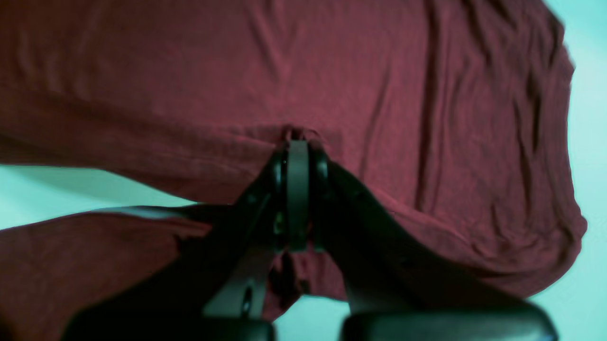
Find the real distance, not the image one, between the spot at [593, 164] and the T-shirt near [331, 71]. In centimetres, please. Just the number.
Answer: 25.0
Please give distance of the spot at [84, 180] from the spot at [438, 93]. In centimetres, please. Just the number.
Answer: 27.9
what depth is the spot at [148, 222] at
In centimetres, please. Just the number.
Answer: 17.6
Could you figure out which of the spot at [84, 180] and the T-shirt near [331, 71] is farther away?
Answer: T-shirt near [331, 71]
